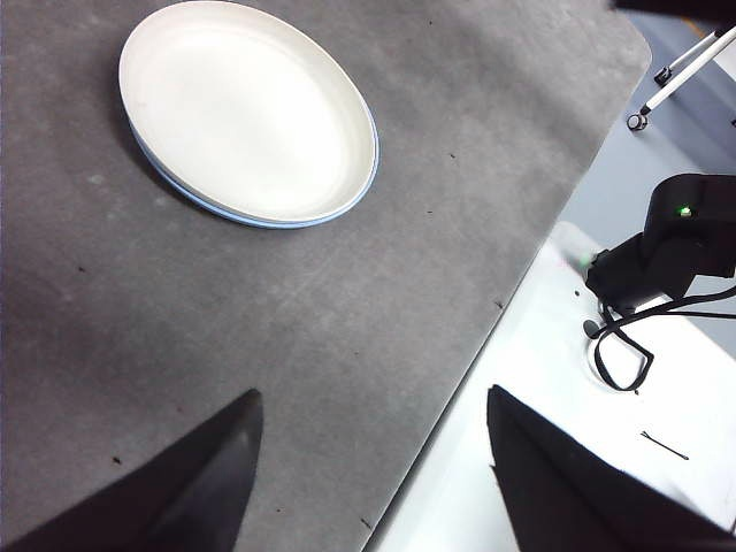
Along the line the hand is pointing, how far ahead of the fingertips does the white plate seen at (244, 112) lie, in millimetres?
349

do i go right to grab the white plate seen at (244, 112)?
no

